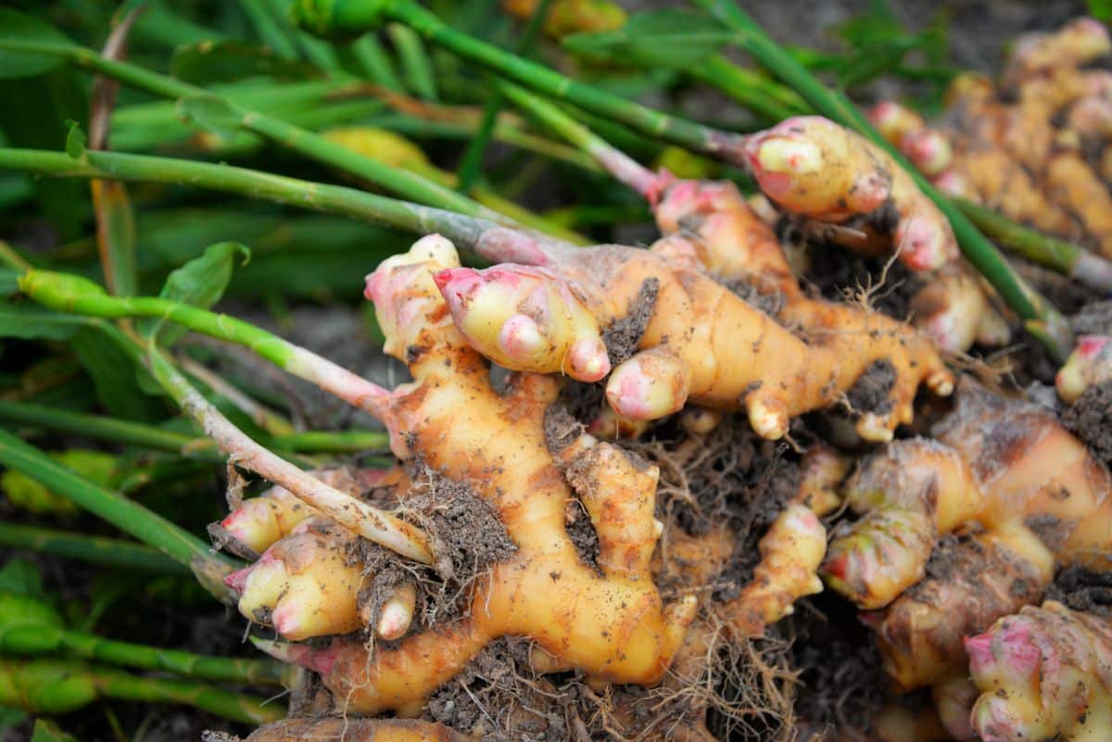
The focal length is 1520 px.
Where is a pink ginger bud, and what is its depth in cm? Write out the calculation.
Position in the image: (526, 319)
Edge pixels: (435, 277), (608, 361)
Size in the image = √((608 − 435)² + (361 − 277)²) = 192 px
Actual size ≈ 5.0 cm
Distance from the camera = focal length × actual size ÷ size in the image = 1520 × 5.0 ÷ 192 = 39.6 cm
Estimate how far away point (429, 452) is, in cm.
41.1
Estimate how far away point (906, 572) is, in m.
0.423
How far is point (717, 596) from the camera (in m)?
0.433
